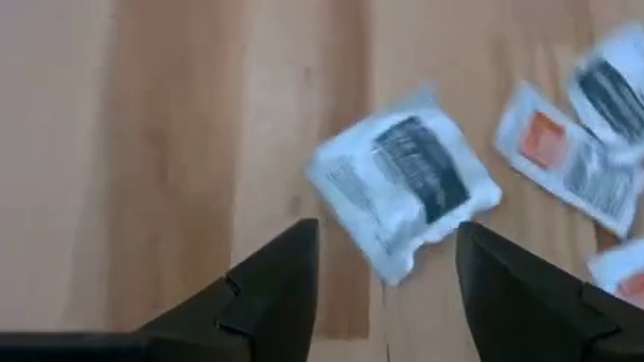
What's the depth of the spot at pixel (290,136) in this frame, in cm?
15.5 cm

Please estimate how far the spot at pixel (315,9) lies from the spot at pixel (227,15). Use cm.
3.1 cm

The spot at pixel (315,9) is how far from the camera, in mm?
168 mm

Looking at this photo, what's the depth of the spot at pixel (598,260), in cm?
16.5 cm

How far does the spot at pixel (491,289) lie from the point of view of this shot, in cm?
8.5 cm

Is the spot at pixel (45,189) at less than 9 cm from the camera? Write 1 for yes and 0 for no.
0

